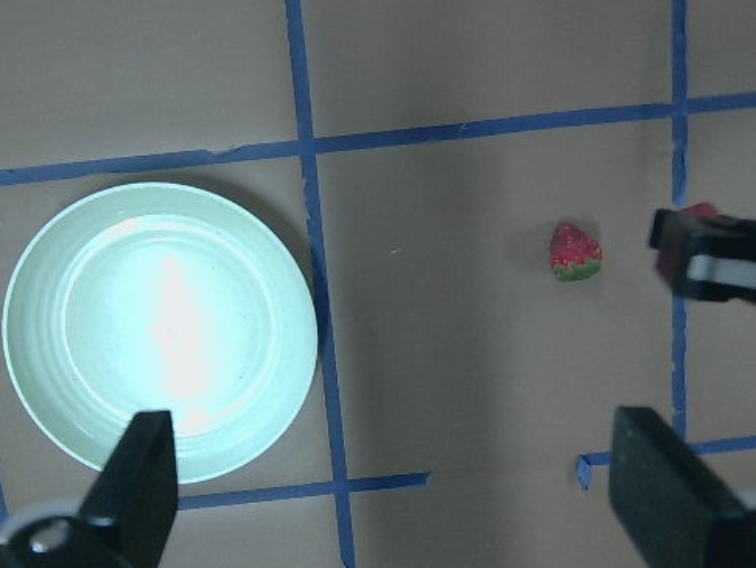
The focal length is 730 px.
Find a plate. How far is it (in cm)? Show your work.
Position in the image: (156, 296)
Edge pixels: (5, 307), (316, 353)
Size in the image = √((316 - 5)² + (353 - 307)²) = 314 px
Actual size ≈ 19.7 cm
Distance = focal length × actual size / size in the image = 730 × 19.7 / 314 = 45.8 cm
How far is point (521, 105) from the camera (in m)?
0.459
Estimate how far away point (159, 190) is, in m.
0.445
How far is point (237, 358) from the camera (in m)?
0.479
